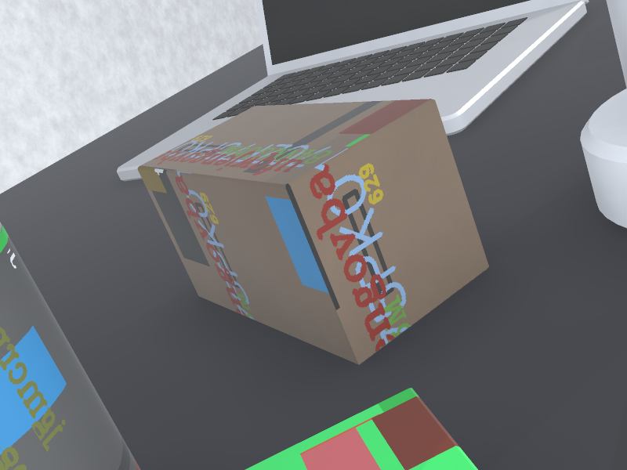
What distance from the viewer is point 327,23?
0.771 meters

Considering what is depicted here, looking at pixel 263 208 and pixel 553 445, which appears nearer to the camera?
pixel 553 445

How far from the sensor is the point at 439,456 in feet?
0.574

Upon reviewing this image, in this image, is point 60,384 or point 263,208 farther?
point 263,208

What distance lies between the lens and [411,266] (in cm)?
28.4

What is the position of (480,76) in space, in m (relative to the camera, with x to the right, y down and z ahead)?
(0.109, -0.104, 0.517)

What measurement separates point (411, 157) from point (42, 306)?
141 millimetres

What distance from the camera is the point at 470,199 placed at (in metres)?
0.372

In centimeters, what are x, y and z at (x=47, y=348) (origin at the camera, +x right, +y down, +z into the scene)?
(-6.0, 2.6, 17.9)

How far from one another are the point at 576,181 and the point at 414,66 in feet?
0.935

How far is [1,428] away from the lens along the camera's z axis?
0.536 feet

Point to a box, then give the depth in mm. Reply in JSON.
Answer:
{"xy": [322, 218], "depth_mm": 260}

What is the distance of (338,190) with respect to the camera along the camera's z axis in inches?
10.34

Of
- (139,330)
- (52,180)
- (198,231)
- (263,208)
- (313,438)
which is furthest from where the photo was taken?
(52,180)

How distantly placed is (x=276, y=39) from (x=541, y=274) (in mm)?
584

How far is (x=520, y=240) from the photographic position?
1.037 ft

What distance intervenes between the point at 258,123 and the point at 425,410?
0.623 ft

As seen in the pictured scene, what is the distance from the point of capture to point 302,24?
0.791 m
